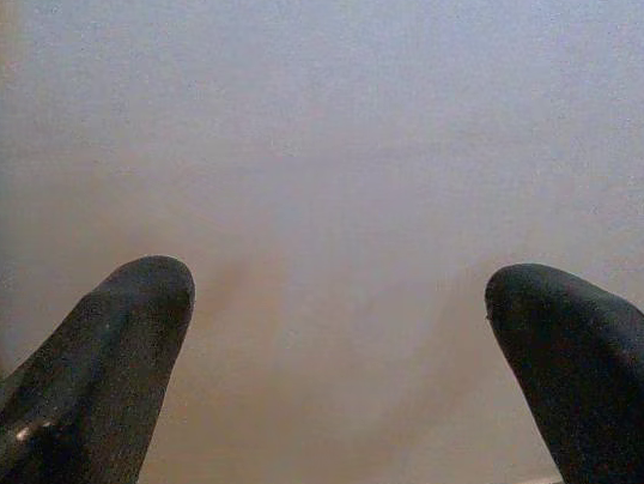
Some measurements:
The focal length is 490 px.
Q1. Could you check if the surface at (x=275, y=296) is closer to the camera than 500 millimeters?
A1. yes

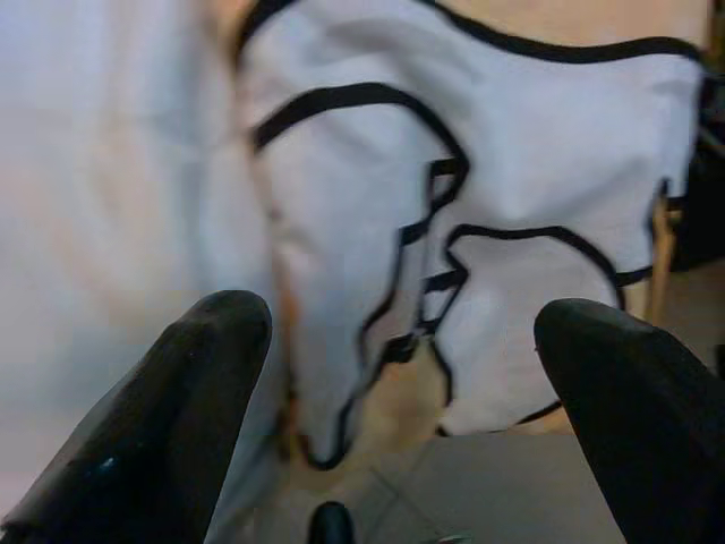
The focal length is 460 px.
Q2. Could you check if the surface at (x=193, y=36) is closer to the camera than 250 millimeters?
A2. yes

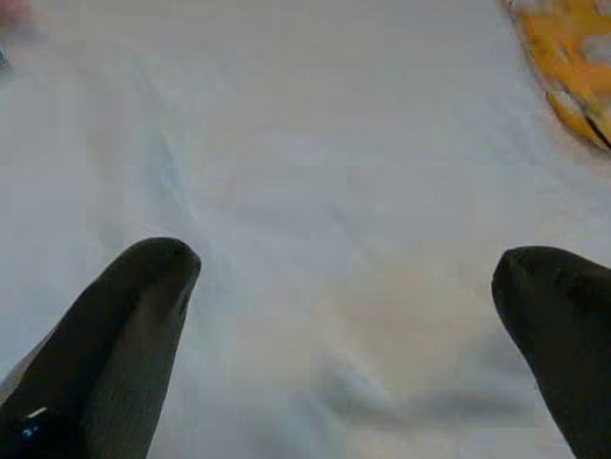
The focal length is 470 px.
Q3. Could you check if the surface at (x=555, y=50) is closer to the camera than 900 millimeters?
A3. yes

